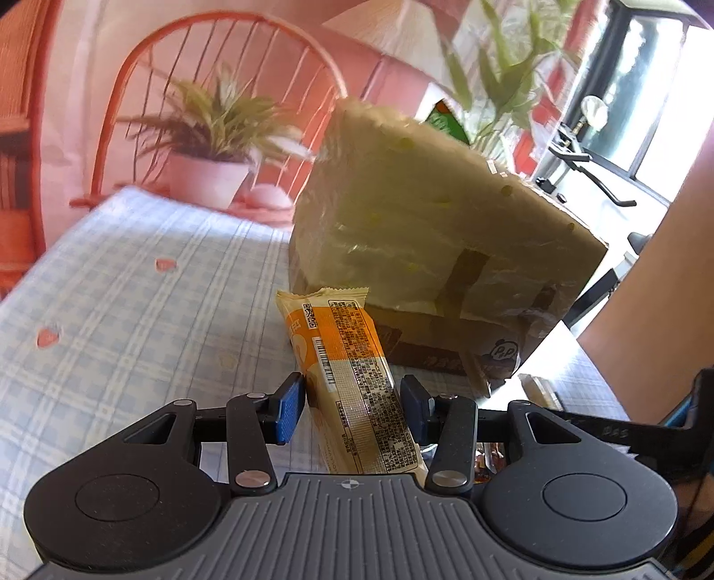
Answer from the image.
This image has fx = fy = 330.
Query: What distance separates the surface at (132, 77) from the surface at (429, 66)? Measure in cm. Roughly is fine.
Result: 49
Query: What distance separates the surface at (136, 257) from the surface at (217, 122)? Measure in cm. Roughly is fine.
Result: 26
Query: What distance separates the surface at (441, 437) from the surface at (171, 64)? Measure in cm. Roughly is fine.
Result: 55
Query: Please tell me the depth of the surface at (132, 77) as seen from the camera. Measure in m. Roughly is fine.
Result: 0.33
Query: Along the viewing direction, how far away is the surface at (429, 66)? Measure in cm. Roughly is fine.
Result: 47
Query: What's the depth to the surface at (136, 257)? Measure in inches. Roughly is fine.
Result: 13
